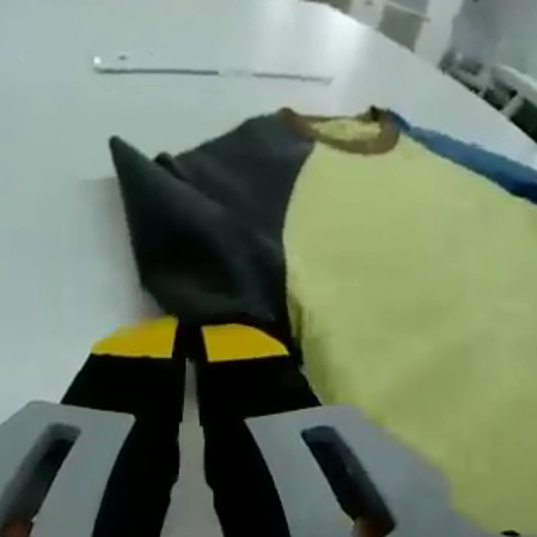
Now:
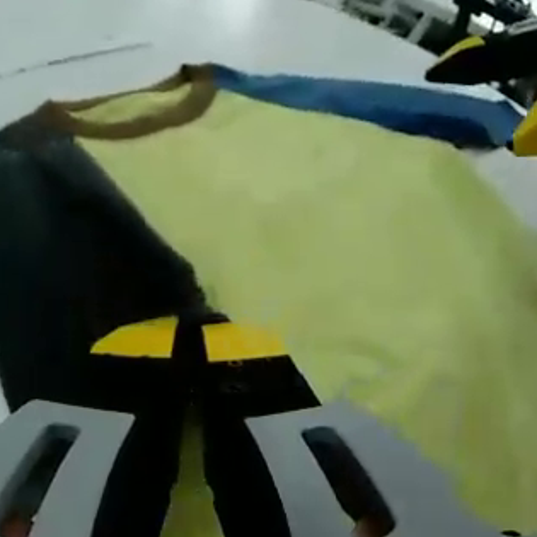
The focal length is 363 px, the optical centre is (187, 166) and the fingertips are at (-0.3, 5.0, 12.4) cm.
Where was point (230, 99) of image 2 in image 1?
[408, 142]
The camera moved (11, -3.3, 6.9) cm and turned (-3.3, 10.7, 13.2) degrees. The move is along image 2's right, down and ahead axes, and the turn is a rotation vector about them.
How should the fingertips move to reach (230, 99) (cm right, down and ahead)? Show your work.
In image 1: (408, 142)
Lens distortion: too large to triangulate
Depth: about 26.6 cm
Right of the camera: about 3.3 cm
Down from the camera: about -5.0 cm
From the fingertips = (right, down, depth) - fingertips = (3.3, -5.0, 26.6) - (-0.3, 5.0, 12.4) = (3.6, -10.0, 14.2) cm
Would the fingertips close on that exact spot? no
